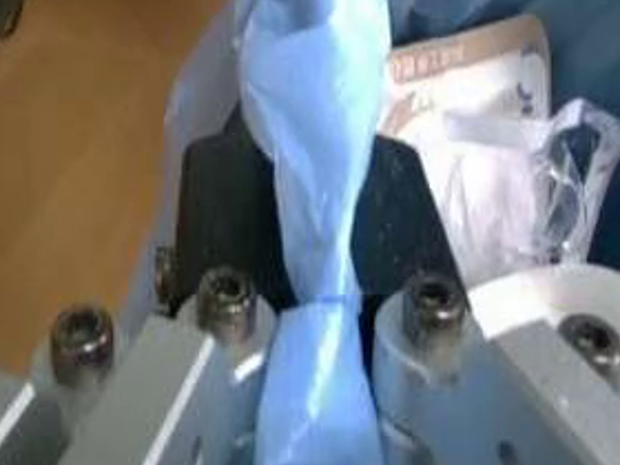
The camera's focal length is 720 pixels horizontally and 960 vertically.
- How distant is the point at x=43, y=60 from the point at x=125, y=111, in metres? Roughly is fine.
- I'd say 0.13 meters.
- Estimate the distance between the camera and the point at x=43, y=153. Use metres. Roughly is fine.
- About 0.94 meters.
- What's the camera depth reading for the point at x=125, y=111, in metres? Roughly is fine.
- The camera is 1.05 meters from the point at x=125, y=111.
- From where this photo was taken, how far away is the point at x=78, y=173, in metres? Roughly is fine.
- It's 0.97 meters away.
